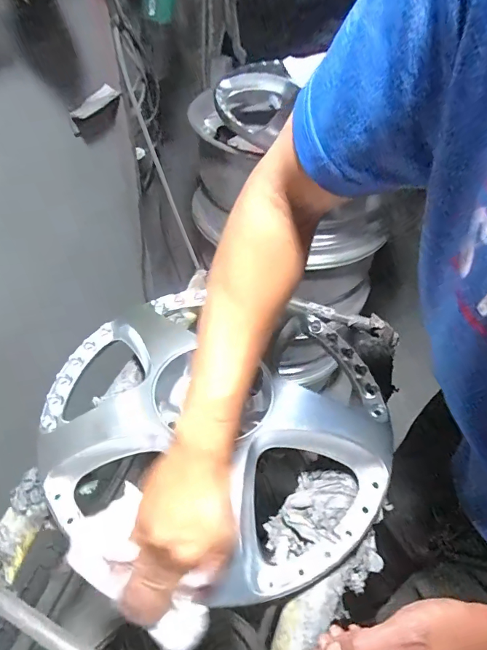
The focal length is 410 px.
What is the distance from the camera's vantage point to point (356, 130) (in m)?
0.265

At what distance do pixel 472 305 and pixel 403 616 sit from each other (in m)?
0.219

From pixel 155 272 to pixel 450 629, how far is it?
0.994 m

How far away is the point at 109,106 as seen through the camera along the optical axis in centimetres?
68.6

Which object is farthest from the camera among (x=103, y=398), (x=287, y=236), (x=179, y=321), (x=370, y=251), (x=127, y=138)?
(x=370, y=251)

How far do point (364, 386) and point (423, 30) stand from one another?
392 millimetres

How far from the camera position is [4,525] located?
39.9 centimetres

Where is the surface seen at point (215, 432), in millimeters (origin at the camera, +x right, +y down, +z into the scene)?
(-25, 92, 338)

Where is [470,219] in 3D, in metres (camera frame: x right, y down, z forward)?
(0.126, -0.058, 0.245)

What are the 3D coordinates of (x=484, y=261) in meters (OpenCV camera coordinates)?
(0.132, -0.034, 0.241)

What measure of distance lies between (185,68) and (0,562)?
102.6 cm

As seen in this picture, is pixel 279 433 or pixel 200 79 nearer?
pixel 279 433

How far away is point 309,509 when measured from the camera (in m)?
0.441

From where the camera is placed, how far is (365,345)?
615mm

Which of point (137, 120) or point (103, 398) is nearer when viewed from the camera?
point (103, 398)

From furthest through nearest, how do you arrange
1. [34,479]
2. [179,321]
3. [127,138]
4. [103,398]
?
[127,138] → [179,321] → [103,398] → [34,479]

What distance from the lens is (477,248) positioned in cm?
24.4

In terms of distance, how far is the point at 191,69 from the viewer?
1.002 metres

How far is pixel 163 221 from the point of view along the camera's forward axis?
43.24 inches

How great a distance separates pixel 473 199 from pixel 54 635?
0.477 m

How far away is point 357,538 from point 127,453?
253 millimetres

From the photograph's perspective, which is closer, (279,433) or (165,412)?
(279,433)

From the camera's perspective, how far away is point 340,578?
15.51 inches
